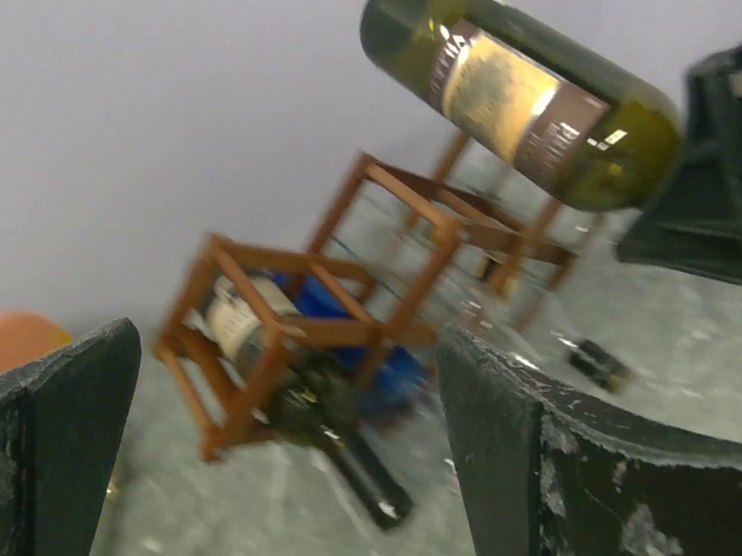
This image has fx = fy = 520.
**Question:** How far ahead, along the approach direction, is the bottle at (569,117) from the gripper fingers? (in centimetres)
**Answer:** 15.6

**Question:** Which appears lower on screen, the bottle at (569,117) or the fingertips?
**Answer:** the fingertips

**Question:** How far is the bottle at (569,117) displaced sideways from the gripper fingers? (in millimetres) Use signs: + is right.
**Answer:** +143

